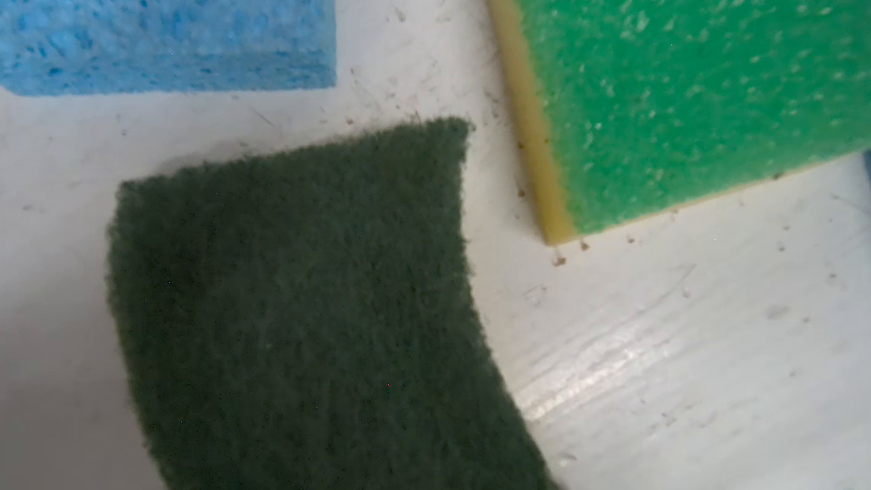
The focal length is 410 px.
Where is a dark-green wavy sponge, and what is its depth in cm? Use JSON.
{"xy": [348, 458], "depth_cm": 7.4}
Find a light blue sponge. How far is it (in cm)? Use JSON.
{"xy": [76, 11], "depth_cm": 8.2}
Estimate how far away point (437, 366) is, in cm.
7.5
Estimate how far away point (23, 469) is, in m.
0.097
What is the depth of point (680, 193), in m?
0.079
